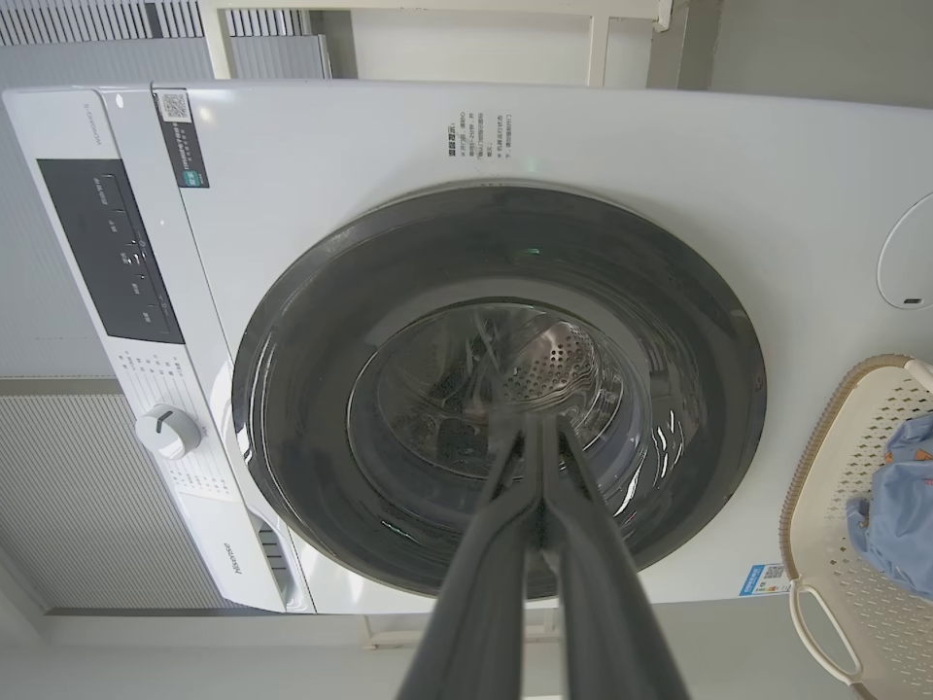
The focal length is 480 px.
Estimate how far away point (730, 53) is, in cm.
87.9
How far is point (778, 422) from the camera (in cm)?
48.2
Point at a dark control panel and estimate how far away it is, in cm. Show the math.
Location: (111, 254)
Opposite edges: (78, 159), (141, 339)
Span in pixels = sqrt((141 - 78)**2 + (339 - 159)**2) = 191 px
Physical span ~ 14.5 cm
Distance = focal length * physical span / span in pixels = 480 * 14.5 / 191 = 36.4 cm
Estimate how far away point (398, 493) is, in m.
0.52
